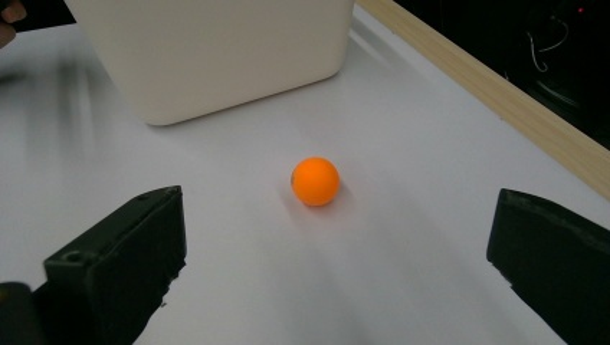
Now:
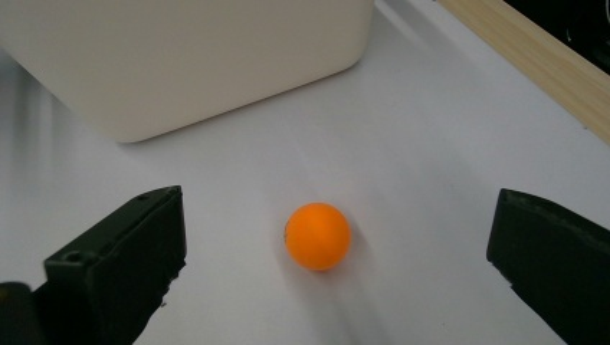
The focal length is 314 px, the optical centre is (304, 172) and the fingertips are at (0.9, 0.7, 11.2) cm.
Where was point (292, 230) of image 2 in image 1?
[298, 174]
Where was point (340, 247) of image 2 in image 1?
[332, 186]
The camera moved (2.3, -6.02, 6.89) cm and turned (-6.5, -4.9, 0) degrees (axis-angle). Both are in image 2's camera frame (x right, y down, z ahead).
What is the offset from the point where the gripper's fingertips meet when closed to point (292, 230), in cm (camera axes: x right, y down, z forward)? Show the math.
Match in image 1: (298, 174)
Lens distortion: small
Without the rotation = (298, 174) rotated by (6.5, 4.9, 0) degrees = (325, 138)
Disparity in y = 138 - 230 = -92 px
Pixels from centre = 138 - 172 = -34 px
Depth = (focal length · move down - pixels from centre · move ahead) / disparity = (314 · (-6.02) - (-34) · 6.89) / (-92) = (-1890.28 - (-234.26)) / (-92) = -1656.02 / (-92) = 18.0 cm
Right of the camera = (x - centre x) · depth / focal length = (292 - 304) · 18.0 / 314 = -0.7 cm
Down from the camera = (y - centre y) · depth / focal length = (230 - 172) · 18.0 / 314 = 3.3 cm
Offset = (right, down, depth) - fingertips = (-0.7, 3.3, 18.0) - (0.9, 0.7, 11.2) = (-1.6, 2.6, 6.8) cm
Between the fingers? no
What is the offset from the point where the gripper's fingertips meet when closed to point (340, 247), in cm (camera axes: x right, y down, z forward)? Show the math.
Match in image 1: (332, 186)
Lens distortion: small
Without the rotation = (332, 186) rotated by (6.5, 4.9, 0) degrees = (359, 150)
Disparity in y = 150 - 247 = -97 px
Pixels from centre = 150 - 172 = -22 px
Depth = (focal length · move down - pixels from centre · move ahead) / disparity = (314 · (-6.02) - (-22) · 6.89) / (-97) = (-1890.28 - (-151.58)) / (-97) = -1738.7 / (-97) = 17.9 cm
Right of the camera = (x - centre x) · depth / focal length = (340 - 304) · 17.9 / 314 = 2.1 cm
Down from the camera = (y - centre y) · depth / focal length = (247 - 172) · 17.9 / 314 = 4.3 cm
Offset = (right, down, depth) - fingertips = (2.1, 4.3, 17.9) - (0.9, 0.7, 11.2) = (1.2, 3.6, 6.7) cm
Between the fingers? no
